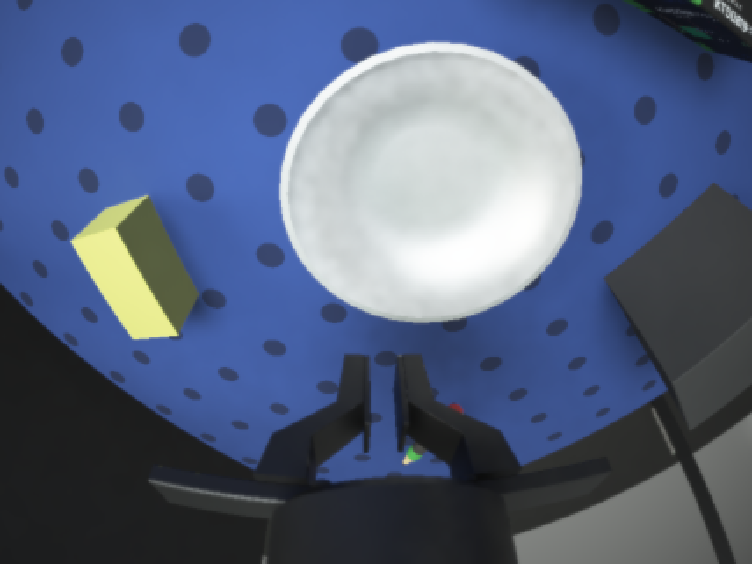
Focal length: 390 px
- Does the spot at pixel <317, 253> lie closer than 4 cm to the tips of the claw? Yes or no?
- no
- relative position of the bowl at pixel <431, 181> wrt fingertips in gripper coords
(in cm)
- The bowl at pixel <431, 181> is 2.5 cm right, 4.3 cm up and 7.3 cm forward.
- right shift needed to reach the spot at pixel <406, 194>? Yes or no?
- yes
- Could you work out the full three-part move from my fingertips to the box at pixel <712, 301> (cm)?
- It's 16.9 cm right, 1.3 cm up and 1.1 cm forward.
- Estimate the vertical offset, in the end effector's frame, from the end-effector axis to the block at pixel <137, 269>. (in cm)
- I'd say 1.2 cm up.
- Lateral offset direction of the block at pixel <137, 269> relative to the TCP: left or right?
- Should be left.
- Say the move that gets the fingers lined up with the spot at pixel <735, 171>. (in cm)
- It needs 23.1 cm right and 6.4 cm up.
